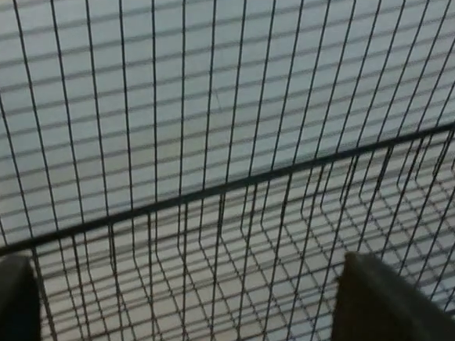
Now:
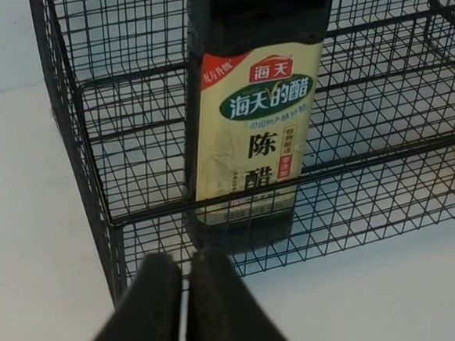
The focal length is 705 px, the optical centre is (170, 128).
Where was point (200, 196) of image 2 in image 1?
out of view
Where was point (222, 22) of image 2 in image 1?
out of view
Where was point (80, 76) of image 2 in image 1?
out of view
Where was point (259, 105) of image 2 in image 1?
out of view
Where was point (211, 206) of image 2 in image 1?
out of view
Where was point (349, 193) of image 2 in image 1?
out of view
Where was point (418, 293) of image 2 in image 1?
out of view
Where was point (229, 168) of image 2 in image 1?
out of view
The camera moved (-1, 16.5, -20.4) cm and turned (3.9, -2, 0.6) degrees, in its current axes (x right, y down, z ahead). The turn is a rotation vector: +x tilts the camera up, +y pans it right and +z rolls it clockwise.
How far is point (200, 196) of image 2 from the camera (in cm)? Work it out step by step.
Same point in image 1: out of view, so can't triangulate
Depth by eye ≈ 40.4 cm
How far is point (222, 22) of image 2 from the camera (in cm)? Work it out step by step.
Same point in image 1: out of view, so can't triangulate
Depth by eye ≈ 32.8 cm
